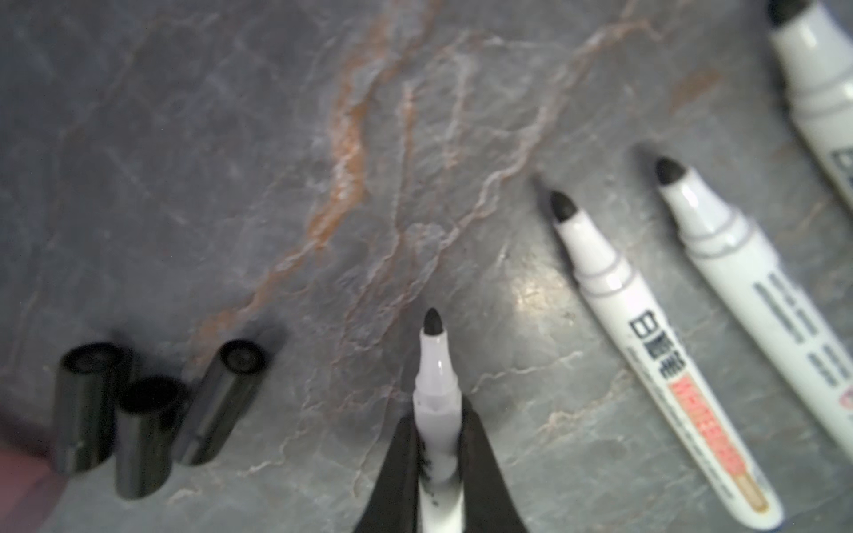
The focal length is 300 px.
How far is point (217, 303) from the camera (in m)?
0.084
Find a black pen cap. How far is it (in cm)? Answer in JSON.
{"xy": [232, 378], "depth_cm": 7.9}
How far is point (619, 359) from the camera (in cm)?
9.0
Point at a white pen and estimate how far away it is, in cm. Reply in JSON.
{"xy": [614, 289], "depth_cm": 7.2}
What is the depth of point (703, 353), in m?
0.089
